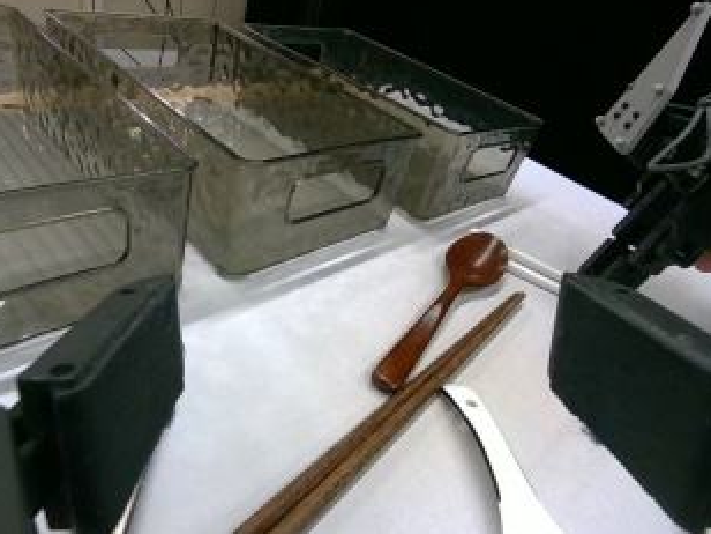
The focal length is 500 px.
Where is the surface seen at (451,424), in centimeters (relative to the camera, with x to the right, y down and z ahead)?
(4.6, 7.7, 24.7)

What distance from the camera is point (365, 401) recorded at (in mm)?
243

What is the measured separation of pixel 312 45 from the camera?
0.554 m

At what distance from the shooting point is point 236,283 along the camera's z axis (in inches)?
11.29

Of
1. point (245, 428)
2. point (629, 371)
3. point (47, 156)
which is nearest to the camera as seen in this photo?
point (629, 371)

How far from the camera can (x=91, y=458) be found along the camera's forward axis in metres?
0.063

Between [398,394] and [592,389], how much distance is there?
16.3 centimetres

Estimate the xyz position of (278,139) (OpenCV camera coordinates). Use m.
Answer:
(-0.072, -0.117, 0.460)

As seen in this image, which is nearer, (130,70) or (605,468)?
(605,468)

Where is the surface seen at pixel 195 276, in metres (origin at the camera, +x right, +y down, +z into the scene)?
(-0.092, 0.005, 0.282)

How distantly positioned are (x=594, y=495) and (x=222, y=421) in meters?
0.173

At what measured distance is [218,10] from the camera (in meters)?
0.847

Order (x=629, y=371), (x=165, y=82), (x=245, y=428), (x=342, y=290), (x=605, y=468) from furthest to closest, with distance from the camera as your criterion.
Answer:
1. (x=165, y=82)
2. (x=342, y=290)
3. (x=605, y=468)
4. (x=245, y=428)
5. (x=629, y=371)

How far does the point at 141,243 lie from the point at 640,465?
8.34 inches

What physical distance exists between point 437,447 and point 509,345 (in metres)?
0.101

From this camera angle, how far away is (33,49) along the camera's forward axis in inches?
13.26

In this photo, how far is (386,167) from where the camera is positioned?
1.097 ft

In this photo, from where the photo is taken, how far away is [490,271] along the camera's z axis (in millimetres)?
342

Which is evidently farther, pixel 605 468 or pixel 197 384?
pixel 605 468

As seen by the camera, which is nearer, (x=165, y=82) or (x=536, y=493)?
(x=536, y=493)

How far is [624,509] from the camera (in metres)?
0.234

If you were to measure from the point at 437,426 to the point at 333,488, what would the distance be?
0.067 m

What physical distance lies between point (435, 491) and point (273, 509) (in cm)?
7.1
